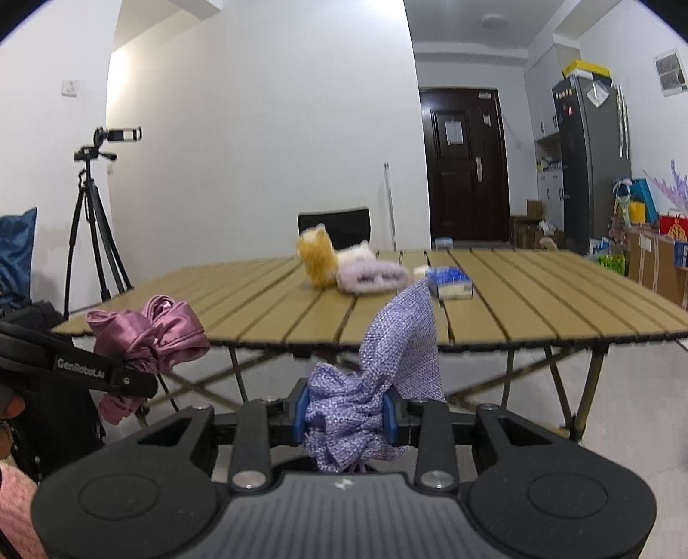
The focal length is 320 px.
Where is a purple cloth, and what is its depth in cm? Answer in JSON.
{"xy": [361, 276], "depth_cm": 46.5}
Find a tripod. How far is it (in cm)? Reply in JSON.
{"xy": [89, 197], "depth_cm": 77.2}
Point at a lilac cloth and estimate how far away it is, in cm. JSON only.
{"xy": [397, 354], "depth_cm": 13.6}
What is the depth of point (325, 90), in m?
1.727
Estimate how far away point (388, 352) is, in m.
0.134
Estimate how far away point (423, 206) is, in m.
1.880
